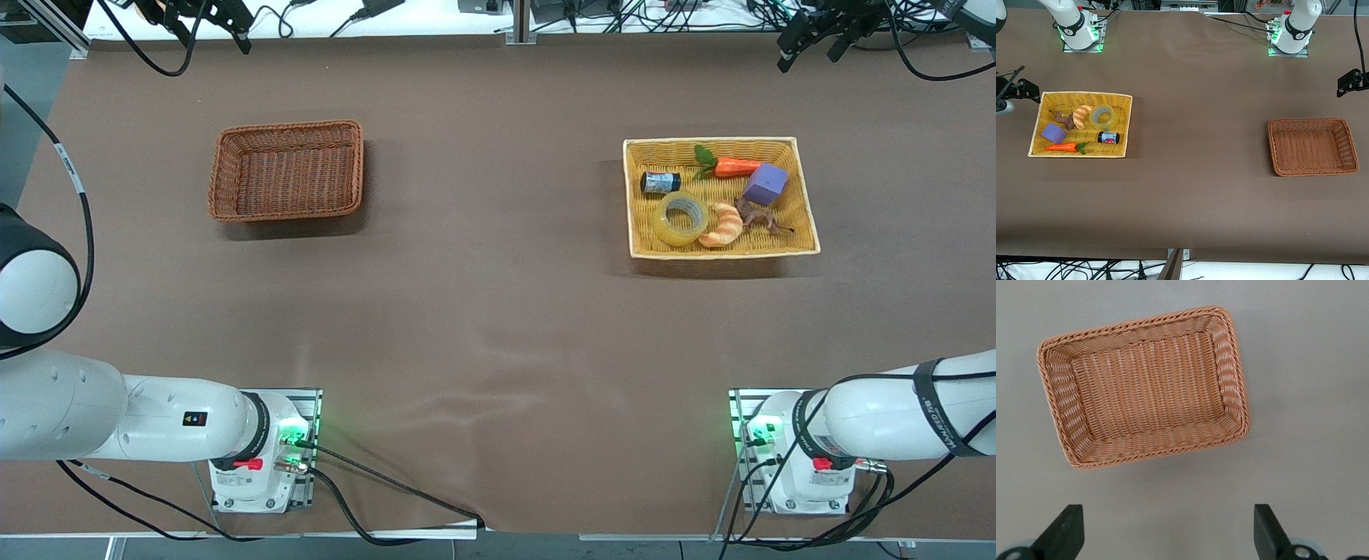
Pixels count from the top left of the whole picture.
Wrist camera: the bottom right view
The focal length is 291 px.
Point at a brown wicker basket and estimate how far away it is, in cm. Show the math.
Position in the image: (1141, 391)
Endpoints: (1049, 408), (1242, 369)
Size in pixels = sqrt((1242 - 1049)**2 + (408 - 369)**2) = 197 px
Actual size ~ 34.2 cm
Distance from the camera = focal length * actual size / size in pixels = 291 * 34.2 / 197 = 50.5 cm
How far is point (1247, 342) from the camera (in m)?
0.550
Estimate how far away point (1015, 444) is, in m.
0.576
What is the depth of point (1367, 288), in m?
0.537
